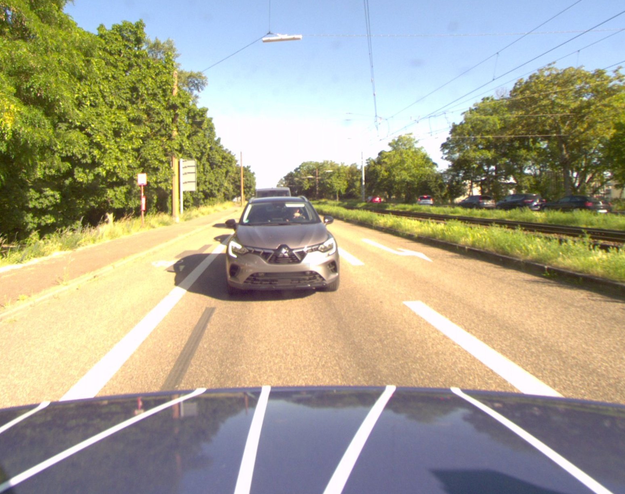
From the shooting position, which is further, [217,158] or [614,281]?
[217,158]

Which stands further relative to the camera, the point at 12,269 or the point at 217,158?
the point at 217,158

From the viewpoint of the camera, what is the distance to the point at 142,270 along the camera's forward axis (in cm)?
885

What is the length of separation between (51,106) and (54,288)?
3.50 meters

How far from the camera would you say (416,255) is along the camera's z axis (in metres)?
10.5

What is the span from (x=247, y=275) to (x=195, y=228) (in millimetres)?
16305

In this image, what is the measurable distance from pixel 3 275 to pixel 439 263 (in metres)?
10.3

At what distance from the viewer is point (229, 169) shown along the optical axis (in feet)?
153

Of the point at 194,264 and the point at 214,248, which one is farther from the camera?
the point at 214,248

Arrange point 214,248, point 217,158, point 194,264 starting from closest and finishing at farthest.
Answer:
point 194,264
point 214,248
point 217,158

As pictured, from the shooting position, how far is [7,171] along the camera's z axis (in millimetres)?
8355

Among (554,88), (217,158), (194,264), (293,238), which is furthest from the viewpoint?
(217,158)

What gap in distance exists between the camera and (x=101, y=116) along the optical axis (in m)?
11.7

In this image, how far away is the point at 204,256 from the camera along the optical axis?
11.0m

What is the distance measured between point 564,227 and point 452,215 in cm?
979

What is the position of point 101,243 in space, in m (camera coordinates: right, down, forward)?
(-8.12, -0.10, 13.26)

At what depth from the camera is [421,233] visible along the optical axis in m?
13.3

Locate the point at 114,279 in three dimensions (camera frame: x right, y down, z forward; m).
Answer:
(-4.51, 0.73, 7.97)

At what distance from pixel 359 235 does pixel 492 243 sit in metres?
6.45

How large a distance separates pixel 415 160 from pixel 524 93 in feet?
108

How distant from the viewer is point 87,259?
1013cm

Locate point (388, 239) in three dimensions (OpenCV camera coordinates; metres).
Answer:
(2.72, -0.35, 14.25)

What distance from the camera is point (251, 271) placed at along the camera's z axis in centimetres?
523
